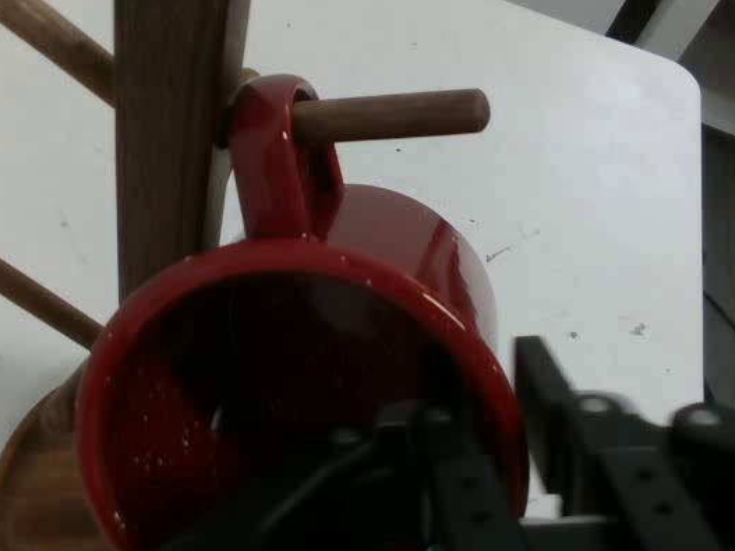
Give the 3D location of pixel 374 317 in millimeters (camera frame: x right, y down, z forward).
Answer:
(2, 11, 220)

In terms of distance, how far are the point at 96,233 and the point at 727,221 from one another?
3.800ft

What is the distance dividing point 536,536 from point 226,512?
44mm

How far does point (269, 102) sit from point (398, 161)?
399 mm

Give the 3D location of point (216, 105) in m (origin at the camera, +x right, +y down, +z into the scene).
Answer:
(-0.027, -0.030, 0.151)

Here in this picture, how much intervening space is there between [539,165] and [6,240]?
34.2 centimetres

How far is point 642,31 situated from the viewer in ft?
4.069

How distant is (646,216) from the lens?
0.580 m

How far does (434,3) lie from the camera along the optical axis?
25.67 inches

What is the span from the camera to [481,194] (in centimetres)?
55.3

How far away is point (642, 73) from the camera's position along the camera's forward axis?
669 millimetres

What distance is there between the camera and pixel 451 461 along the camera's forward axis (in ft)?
0.417

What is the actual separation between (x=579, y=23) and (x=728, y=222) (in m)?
0.457

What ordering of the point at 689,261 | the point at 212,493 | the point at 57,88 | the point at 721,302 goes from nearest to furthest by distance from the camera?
the point at 212,493 → the point at 57,88 → the point at 689,261 → the point at 721,302

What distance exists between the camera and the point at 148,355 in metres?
0.194

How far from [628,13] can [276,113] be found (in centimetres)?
126.2

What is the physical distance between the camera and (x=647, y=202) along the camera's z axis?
0.588 metres

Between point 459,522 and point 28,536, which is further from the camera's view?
point 28,536

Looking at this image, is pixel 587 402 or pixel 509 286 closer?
pixel 587 402

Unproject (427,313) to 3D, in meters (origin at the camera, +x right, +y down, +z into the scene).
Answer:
(0.011, 0.007, 0.157)

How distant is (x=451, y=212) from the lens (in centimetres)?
53.8

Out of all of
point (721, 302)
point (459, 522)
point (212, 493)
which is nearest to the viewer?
point (459, 522)

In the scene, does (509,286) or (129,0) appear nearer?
(129,0)
